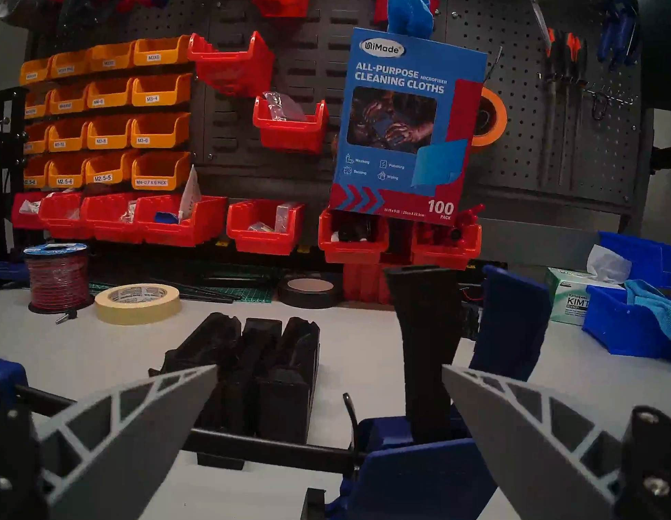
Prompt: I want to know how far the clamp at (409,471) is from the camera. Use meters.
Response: 0.130m

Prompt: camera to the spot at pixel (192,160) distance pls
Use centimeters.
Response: 66.4cm

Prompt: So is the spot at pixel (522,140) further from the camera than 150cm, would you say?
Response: nope

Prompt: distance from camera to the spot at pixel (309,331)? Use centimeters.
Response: 31.4cm

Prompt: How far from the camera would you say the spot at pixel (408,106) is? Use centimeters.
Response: 43.2cm

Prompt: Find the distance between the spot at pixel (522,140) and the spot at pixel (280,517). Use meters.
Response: 0.721m

